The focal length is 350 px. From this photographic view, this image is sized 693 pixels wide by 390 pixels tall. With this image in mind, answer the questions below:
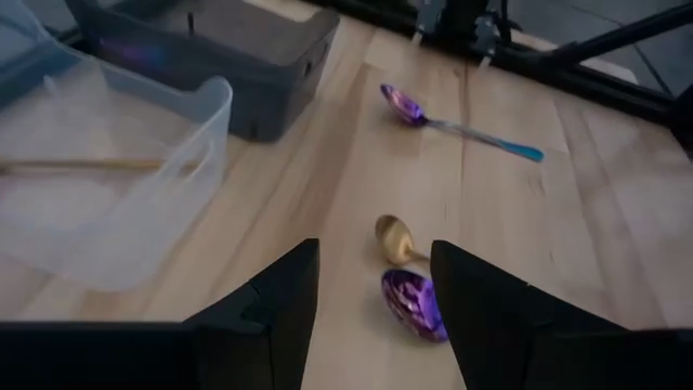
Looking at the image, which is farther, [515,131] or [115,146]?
[515,131]

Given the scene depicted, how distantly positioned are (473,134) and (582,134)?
17.8 centimetres

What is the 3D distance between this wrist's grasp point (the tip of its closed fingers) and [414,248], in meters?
0.172

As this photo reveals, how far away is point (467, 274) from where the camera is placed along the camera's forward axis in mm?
80

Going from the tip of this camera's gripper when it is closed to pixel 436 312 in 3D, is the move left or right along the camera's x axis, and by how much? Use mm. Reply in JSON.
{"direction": "right", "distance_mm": 47}

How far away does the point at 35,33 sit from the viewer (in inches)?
10.39

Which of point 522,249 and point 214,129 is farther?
point 522,249

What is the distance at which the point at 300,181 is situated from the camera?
30.0 centimetres

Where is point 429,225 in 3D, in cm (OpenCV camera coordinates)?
(6.9, 2.4, 30.2)

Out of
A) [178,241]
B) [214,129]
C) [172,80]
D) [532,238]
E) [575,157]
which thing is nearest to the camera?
[214,129]

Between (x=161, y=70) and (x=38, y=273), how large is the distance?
6.91 inches

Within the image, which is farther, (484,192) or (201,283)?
(484,192)

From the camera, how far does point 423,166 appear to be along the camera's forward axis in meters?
0.350

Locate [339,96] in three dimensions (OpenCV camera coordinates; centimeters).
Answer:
(-1.0, -11.3, 39.2)

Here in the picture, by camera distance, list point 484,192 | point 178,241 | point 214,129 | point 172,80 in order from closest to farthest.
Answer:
point 214,129 → point 178,241 → point 172,80 → point 484,192

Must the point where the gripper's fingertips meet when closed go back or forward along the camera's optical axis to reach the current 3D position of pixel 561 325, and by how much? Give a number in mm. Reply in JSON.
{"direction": "back", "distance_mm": 52}

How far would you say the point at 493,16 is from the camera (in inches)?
20.67

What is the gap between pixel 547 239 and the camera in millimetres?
323

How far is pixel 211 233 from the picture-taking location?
0.821 feet

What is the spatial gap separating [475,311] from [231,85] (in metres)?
0.264

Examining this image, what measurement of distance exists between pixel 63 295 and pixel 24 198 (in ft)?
0.269

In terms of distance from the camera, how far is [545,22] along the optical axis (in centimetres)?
324.0

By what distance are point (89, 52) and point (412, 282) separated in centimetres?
35.7

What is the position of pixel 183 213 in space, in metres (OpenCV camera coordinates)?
(-0.120, 0.011, 0.254)

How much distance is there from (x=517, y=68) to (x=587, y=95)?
117mm

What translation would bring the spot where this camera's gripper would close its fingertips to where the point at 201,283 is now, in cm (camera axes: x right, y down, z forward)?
(-10.5, 3.6, 11.6)

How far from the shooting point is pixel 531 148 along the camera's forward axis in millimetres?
413
